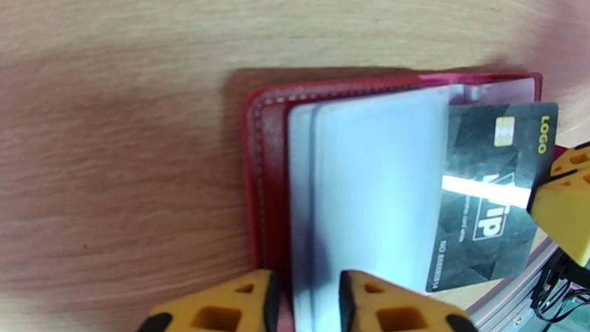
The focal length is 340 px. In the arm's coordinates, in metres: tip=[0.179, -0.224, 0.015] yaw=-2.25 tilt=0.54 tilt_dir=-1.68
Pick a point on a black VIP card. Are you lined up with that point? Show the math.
Black VIP card: pixel (501, 146)
Going straight down, the gripper lands at: (304, 276)
Offset right in the picture: about 0.076 m
Offset up in the picture: about 0.035 m
Picture right, in the arm's axes = (cos(yaw), sin(yaw)) = (cos(-2.25), sin(-2.25)) = (-0.628, -0.778)
Picture up, in the arm's axes = (-sin(yaw), cos(yaw)) = (0.778, -0.628)
Move = offset right * picture right + offset up * picture up = 0.076 * (-0.628, -0.778) + 0.035 * (0.778, -0.628) = (-0.020, -0.081) m
New position = tip + move = (0.179, -0.224) + (-0.020, -0.081) = (0.159, -0.305) m
Distance to move = sqrt((-0.020)^2 + (-0.081)^2) = 0.083 m
Lined up (within 0.02 m)? 0.083 >= 0.02, so no
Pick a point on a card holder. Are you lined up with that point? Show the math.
Card holder: pixel (268, 106)
Going straight down, the gripper lands at: (304, 276)
Offset right in the picture: about -0.009 m
Offset up in the picture: about 0.052 m
Picture right, in the arm's axes = (cos(yaw), sin(yaw)) = (cos(-2.25), sin(-2.25)) = (-0.628, -0.778)
Picture up, in the arm's axes = (-sin(yaw), cos(yaw)) = (0.778, -0.628)
Move = offset right * picture right + offset up * picture up = -0.009 * (-0.628, -0.778) + 0.052 * (0.778, -0.628) = (0.046, -0.026) m
New position = tip + move = (0.179, -0.224) + (0.046, -0.026) = (0.225, -0.250) m
Distance to move = sqrt(0.046^2 + (-0.026)^2) = 0.053 m
Lined up (within 0.02 m)? 0.053 >= 0.02, so no
